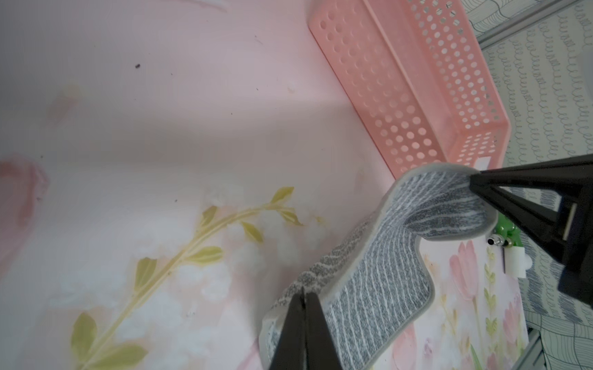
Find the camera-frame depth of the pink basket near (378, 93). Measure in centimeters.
27
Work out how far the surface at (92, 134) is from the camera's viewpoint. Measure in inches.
7
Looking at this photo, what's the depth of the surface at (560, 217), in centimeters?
17
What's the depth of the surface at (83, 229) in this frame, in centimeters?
16
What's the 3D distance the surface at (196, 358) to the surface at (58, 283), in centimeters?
11
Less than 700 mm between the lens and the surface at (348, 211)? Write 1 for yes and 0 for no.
1
